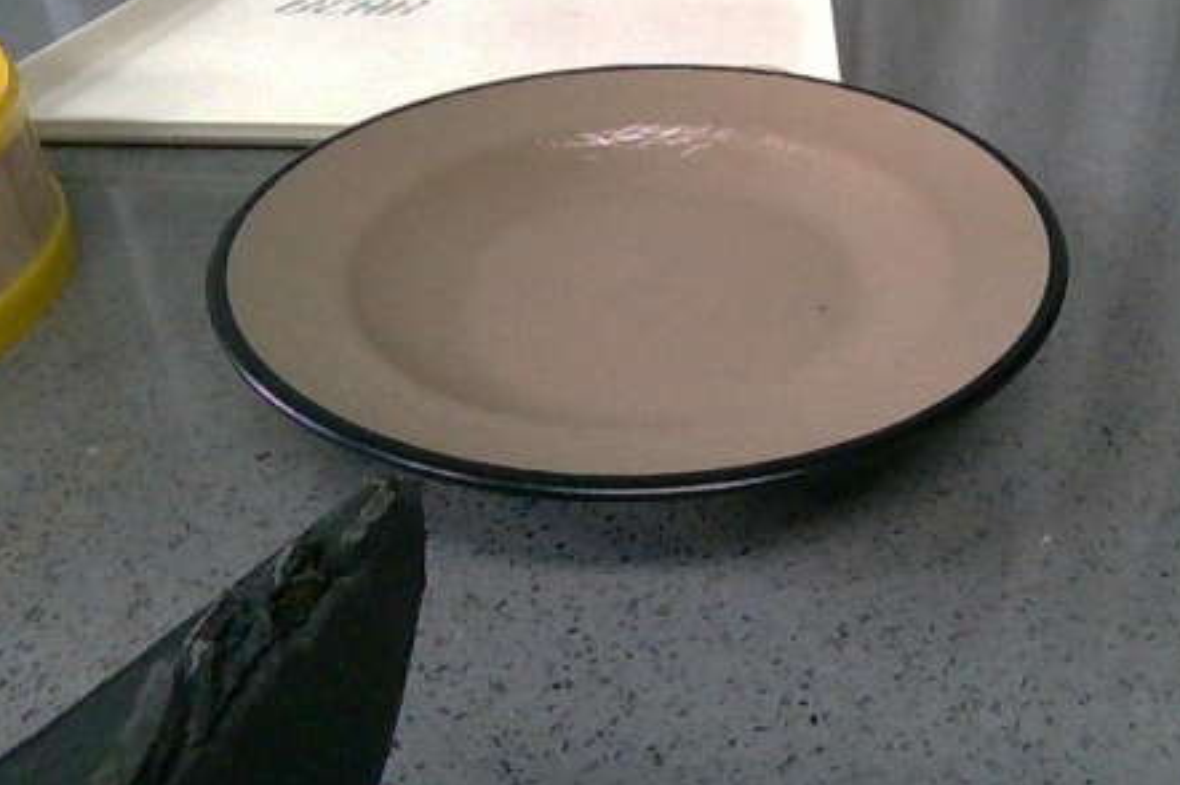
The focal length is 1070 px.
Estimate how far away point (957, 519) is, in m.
0.258
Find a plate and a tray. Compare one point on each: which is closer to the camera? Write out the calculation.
Plate: at (647, 281), depth ≈ 32.2 cm
Tray: at (260, 44), depth ≈ 55.9 cm
Depths: 32.2 < 55.9
Answer: plate
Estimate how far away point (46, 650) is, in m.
0.224
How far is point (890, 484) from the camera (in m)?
0.269
